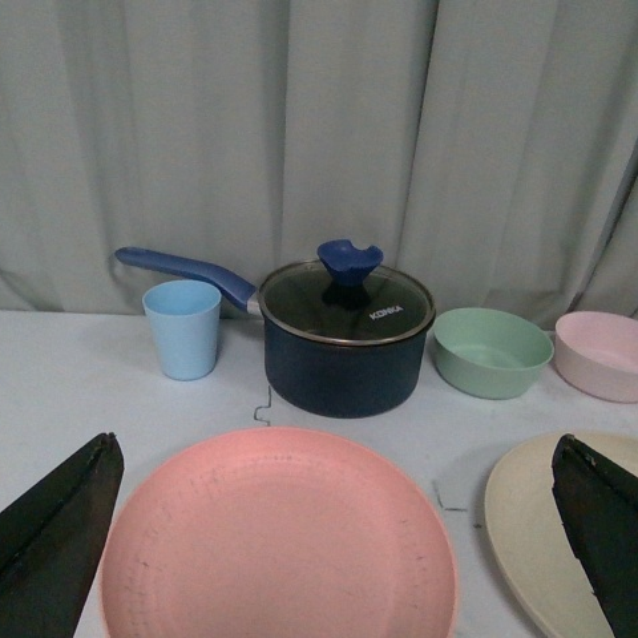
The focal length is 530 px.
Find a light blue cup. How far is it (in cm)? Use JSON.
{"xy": [181, 322], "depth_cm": 50.1}
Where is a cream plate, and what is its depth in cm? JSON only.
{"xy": [519, 472], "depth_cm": 42.5}
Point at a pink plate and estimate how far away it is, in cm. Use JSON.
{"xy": [270, 532], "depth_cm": 38.9}
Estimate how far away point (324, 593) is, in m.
0.35
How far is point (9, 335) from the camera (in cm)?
61.9
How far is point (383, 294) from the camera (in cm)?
51.4
